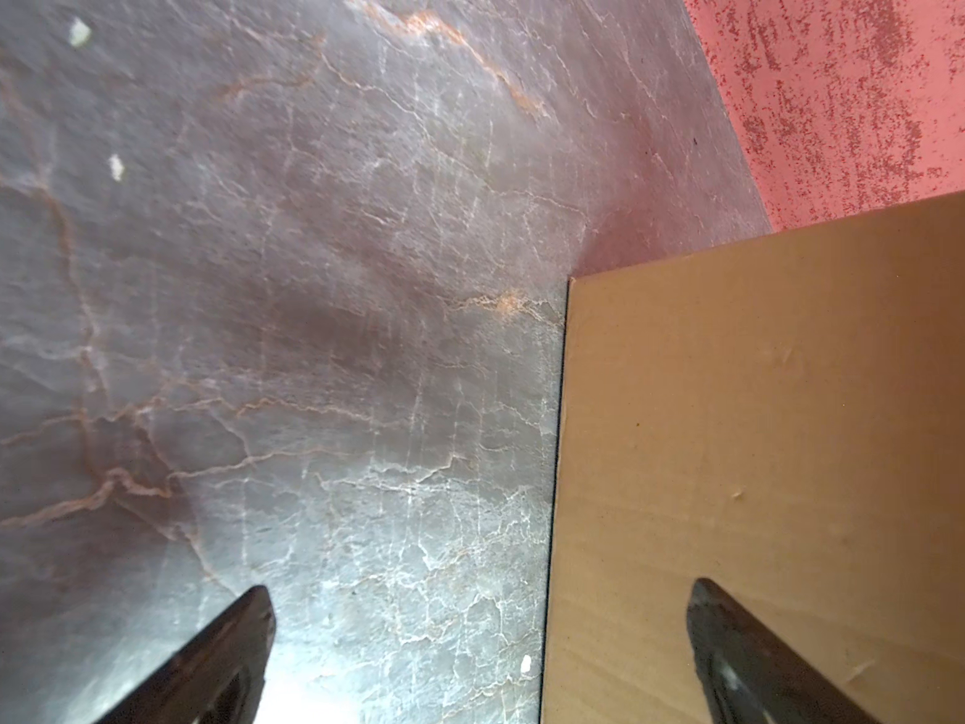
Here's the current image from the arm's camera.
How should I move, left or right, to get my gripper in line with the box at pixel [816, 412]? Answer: Right
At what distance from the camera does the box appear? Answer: 14 cm
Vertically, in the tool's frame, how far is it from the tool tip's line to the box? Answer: 1 cm up
